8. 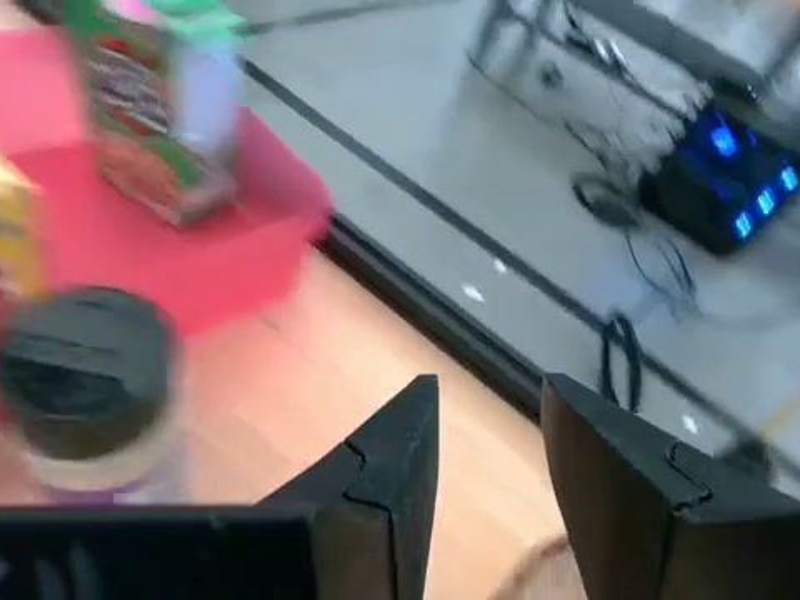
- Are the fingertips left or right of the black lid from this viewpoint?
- Right.
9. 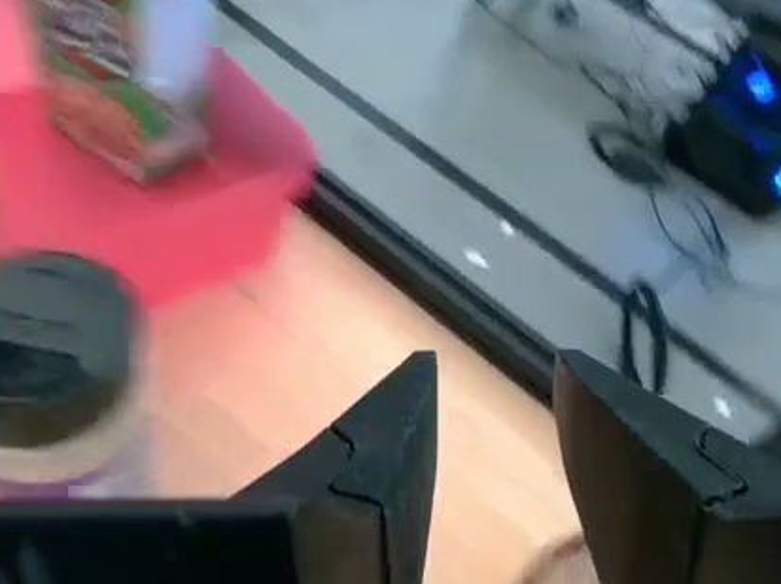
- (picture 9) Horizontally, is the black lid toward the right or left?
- Left.
